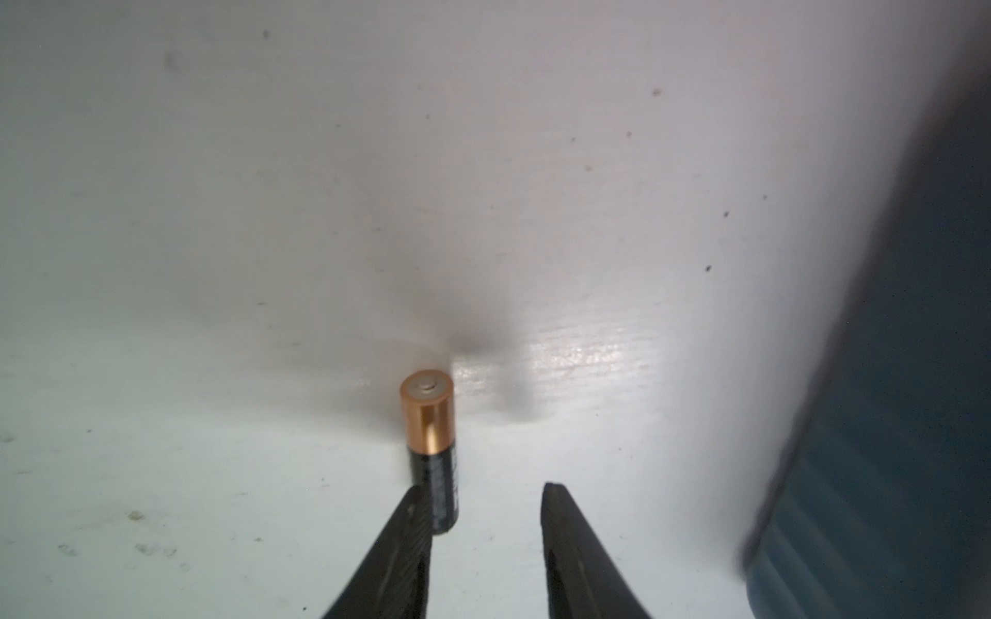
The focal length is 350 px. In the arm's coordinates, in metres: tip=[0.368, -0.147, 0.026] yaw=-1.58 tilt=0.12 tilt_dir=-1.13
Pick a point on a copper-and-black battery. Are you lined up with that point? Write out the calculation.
Copper-and-black battery: at (428, 428)
Spot straight below the gripper: (486, 451)
Error right in the image ≈ -0.016 m
Error up in the image ≈ 0.020 m
Image right, in the arm's axes = (cos(yaw), sin(yaw)) = (cos(-1.58), sin(-1.58)) = (-0.009, -1.000)
Image up, in the arm's axes = (-sin(yaw), cos(yaw)) = (1.000, -0.009)
Move = error right × image right + error up × image up = -0.016 × (-0.009, -1.000) + 0.020 × (1.000, -0.009) = (0.020, 0.016) m
Goal = tip + move = (0.368, -0.147) + (0.020, 0.016) = (0.388, -0.131) m
Distance to move = √(0.020² + 0.016²) = 0.026 m
Lined up (within 0.02 m)? 0.026 ≥ 0.02, so no
